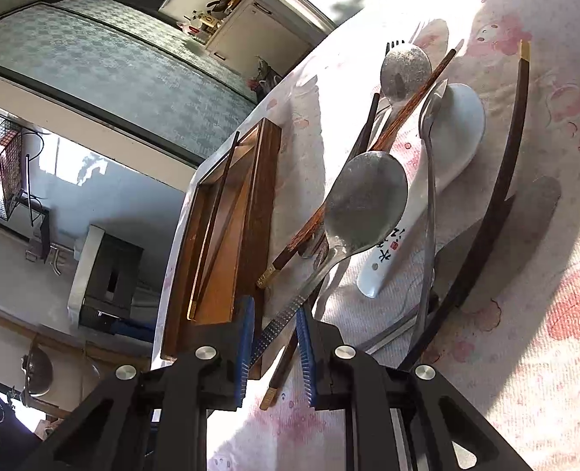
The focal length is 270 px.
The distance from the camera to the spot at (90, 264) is 78.1 centimetres.
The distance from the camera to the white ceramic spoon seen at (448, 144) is 12.2 centimetres.
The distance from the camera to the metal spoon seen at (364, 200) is 11.9 centimetres.
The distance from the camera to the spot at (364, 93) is 20.9 centimetres.
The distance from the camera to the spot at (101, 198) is 74.6 centimetres.
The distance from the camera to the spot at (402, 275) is 13.1 centimetres.
